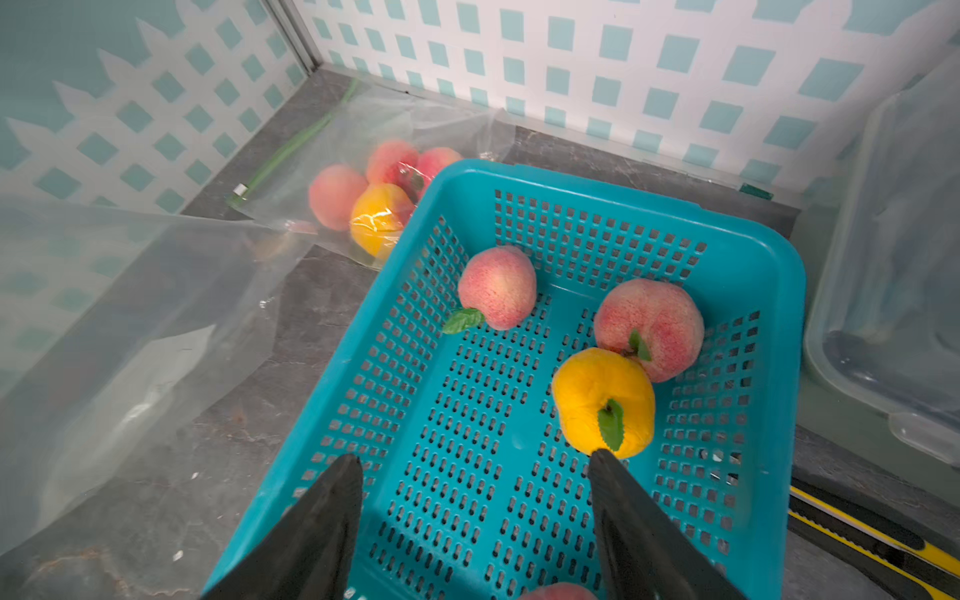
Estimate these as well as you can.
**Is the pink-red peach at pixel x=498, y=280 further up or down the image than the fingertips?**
Up.

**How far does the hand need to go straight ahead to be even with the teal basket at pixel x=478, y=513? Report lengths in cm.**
10.7 centimeters.

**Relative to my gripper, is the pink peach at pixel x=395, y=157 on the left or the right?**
Left.

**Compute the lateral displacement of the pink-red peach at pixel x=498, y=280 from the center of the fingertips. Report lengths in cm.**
1.9 centimeters to the right.

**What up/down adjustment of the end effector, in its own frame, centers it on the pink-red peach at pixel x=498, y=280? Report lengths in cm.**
3.1 centimeters down.

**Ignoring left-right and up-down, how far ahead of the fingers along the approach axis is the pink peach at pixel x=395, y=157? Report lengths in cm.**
34.0 centimeters.

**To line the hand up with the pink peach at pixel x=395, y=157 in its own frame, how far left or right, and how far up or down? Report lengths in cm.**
9.1 centimeters to the left; 4.4 centimeters up.

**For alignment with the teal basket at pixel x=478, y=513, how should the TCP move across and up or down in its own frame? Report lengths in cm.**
0.3 centimeters to the right; 18.6 centimeters down.

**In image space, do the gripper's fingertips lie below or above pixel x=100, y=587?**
Above.

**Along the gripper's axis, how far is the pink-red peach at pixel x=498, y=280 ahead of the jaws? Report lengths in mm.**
193 millimeters.

